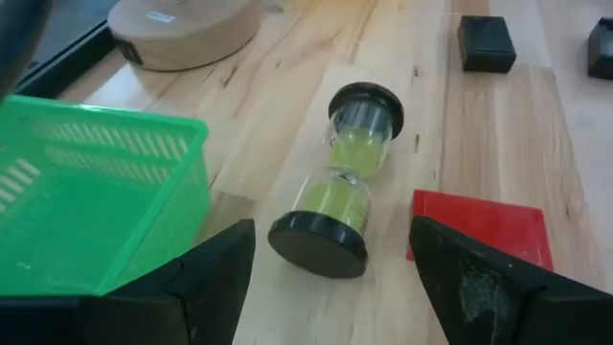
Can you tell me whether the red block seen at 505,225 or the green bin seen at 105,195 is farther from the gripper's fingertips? green bin
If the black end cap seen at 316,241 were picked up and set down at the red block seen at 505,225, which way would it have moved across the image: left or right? right
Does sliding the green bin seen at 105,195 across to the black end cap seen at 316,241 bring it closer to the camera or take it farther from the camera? closer
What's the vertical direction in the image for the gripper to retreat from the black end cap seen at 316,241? up
